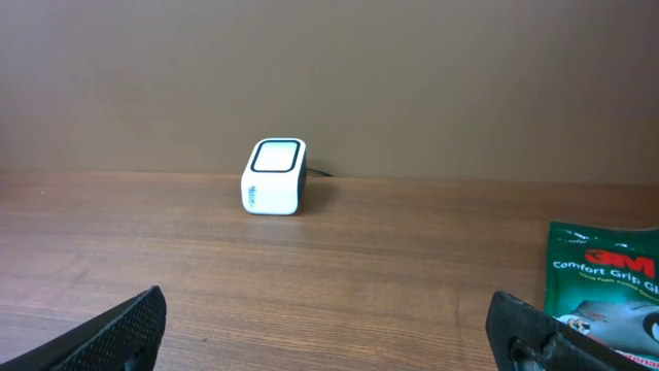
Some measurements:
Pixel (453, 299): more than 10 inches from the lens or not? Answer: Yep
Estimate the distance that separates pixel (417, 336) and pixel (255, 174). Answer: 12.8 inches
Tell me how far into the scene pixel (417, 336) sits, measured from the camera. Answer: 12.2 inches
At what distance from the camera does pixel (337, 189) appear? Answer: 23.6 inches
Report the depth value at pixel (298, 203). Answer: 20.4 inches
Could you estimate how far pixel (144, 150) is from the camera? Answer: 27.6 inches
